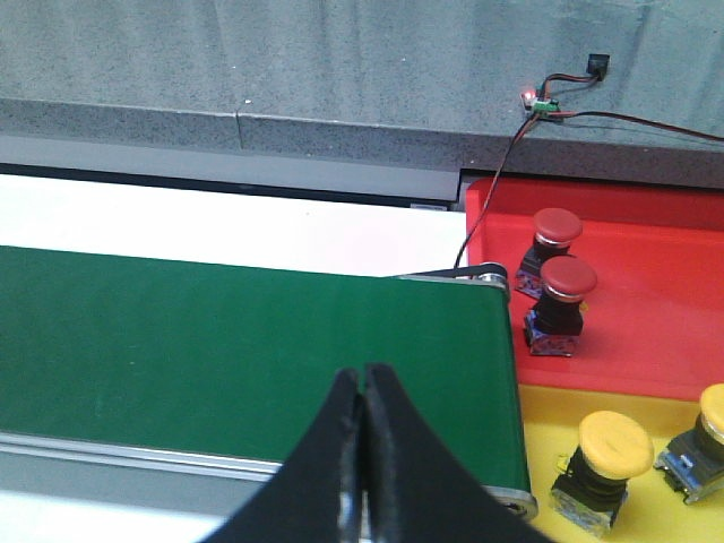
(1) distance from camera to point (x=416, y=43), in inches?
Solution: approx. 27.0 inches
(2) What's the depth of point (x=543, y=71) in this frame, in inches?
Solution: approx. 24.6 inches
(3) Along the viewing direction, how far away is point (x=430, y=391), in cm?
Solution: approx. 32.9 centimetres
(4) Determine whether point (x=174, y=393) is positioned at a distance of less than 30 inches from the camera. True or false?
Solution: true
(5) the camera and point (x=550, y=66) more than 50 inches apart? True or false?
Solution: false
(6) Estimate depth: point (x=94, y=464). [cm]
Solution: approx. 31.3 centimetres
